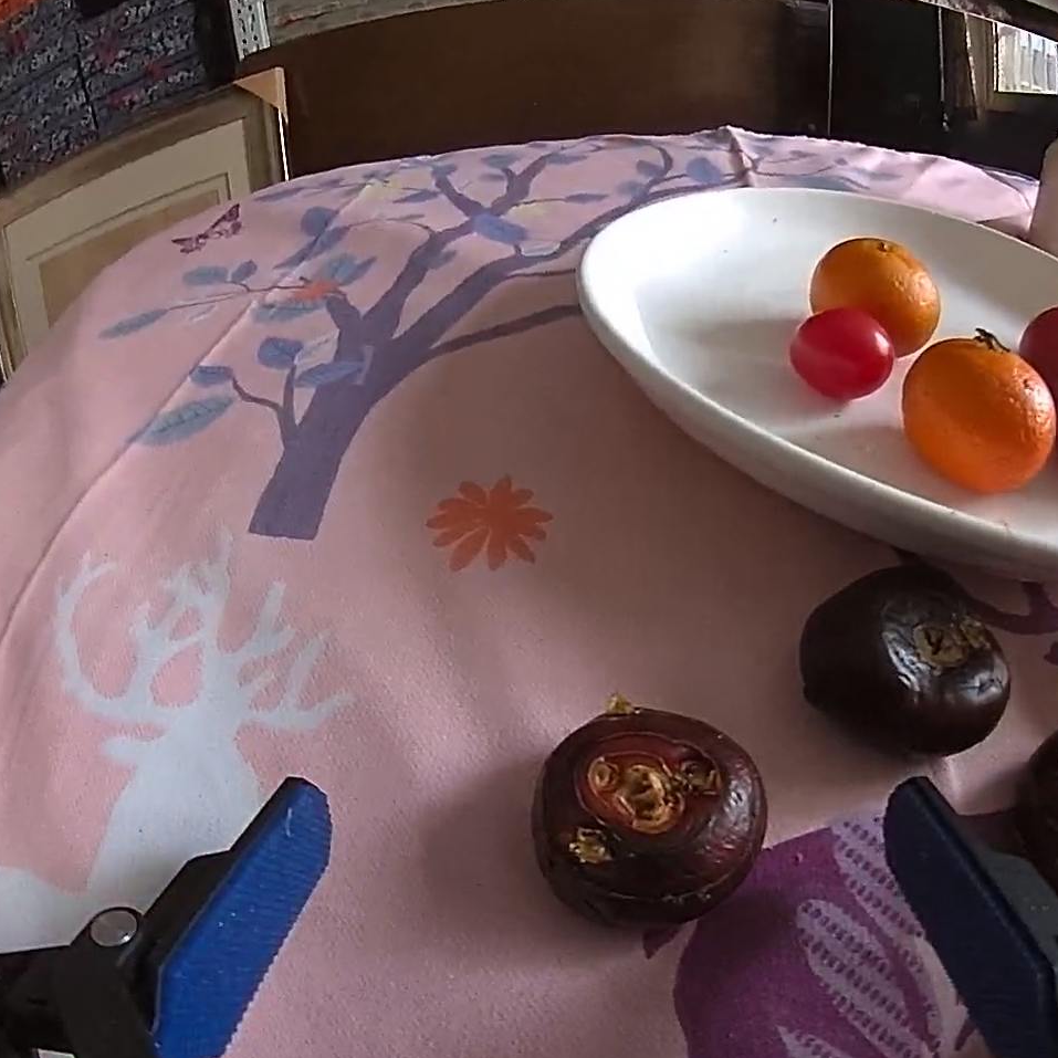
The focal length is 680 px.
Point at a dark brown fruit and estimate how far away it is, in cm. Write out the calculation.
Location: (647, 805)
Opposite edges: (536, 791), (761, 849)
Size in the image = sqrt((761 - 536)**2 + (849 - 791)**2) = 232 px
Physical size ~ 3.9 cm
Depth = focal length * physical size / size in the image = 680 * 3.9 / 232 = 11.4 cm
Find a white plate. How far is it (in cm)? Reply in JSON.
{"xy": [697, 285], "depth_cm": 24.6}
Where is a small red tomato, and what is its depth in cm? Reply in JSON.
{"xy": [844, 356], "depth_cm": 18.7}
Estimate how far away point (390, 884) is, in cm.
11.8
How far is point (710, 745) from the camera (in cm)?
11.6
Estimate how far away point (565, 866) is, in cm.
10.5
